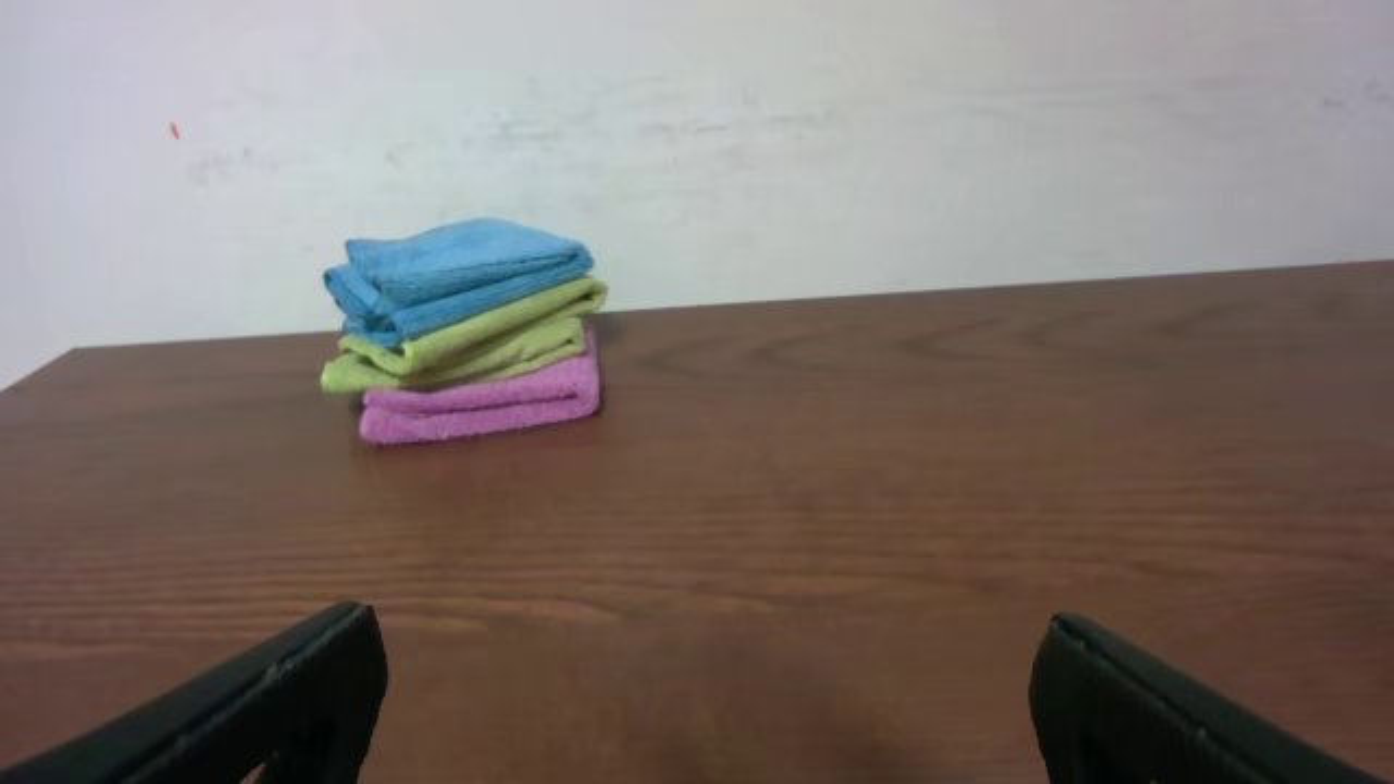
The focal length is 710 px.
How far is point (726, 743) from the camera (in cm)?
26.6
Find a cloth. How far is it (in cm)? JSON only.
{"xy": [419, 282], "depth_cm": 42.9}
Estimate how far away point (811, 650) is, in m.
0.302
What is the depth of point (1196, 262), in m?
0.641
